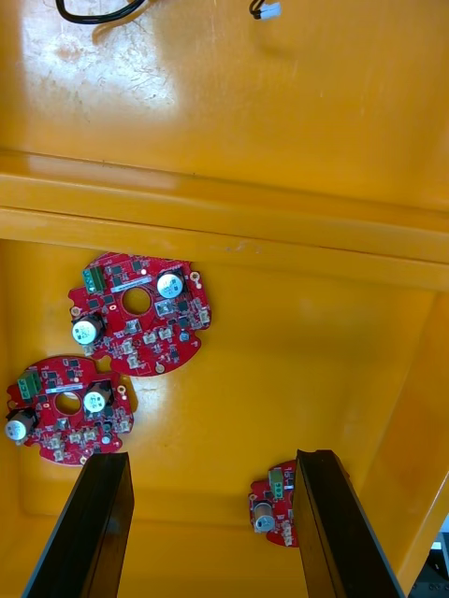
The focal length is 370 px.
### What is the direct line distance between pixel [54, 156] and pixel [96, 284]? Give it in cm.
~8.1 cm

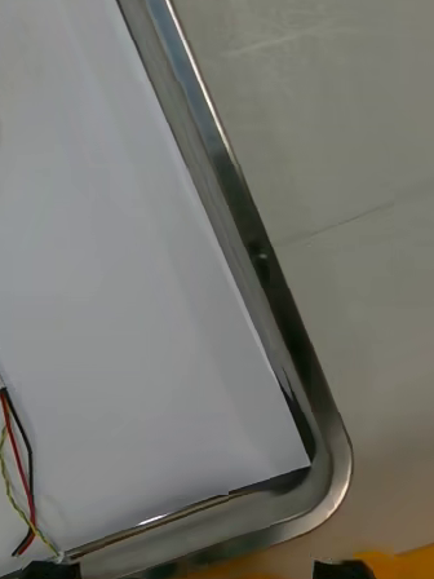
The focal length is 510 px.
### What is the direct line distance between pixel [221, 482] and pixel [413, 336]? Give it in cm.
~12.7 cm

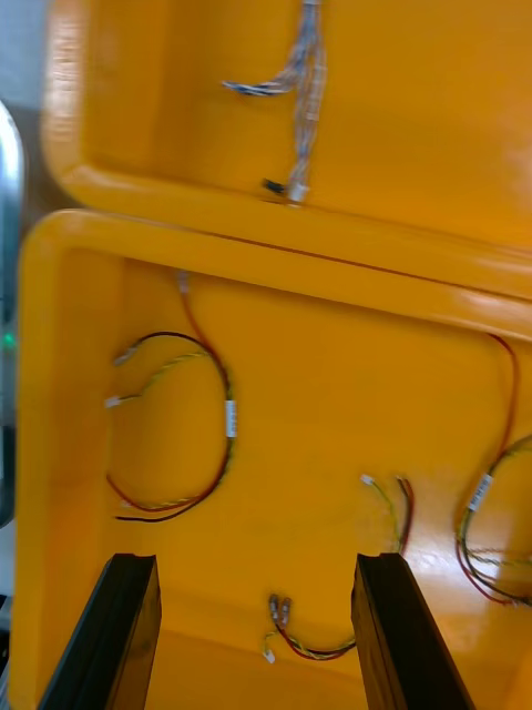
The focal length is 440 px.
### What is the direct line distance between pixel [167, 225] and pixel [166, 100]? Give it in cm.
~8.8 cm

